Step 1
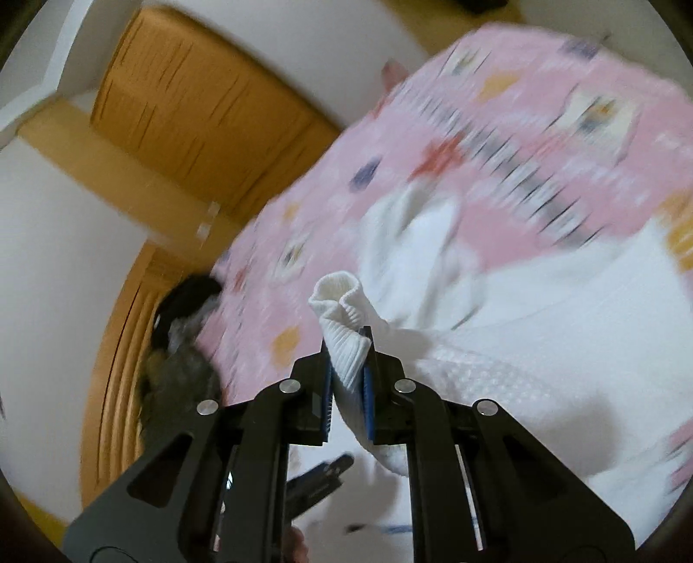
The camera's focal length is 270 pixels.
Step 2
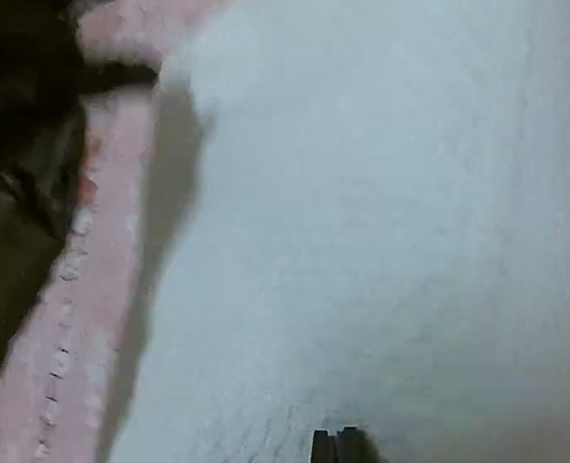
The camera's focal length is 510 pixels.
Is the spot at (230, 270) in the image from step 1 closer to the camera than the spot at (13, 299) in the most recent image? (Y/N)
N
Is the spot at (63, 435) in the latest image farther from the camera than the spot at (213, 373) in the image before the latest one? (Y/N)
N
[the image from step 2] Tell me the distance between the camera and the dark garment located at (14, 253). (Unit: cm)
73.8
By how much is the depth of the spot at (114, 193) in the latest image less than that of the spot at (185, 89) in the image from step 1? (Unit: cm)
54.5
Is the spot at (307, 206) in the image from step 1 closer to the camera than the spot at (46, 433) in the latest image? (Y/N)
N
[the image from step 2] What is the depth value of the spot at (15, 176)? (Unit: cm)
76.8
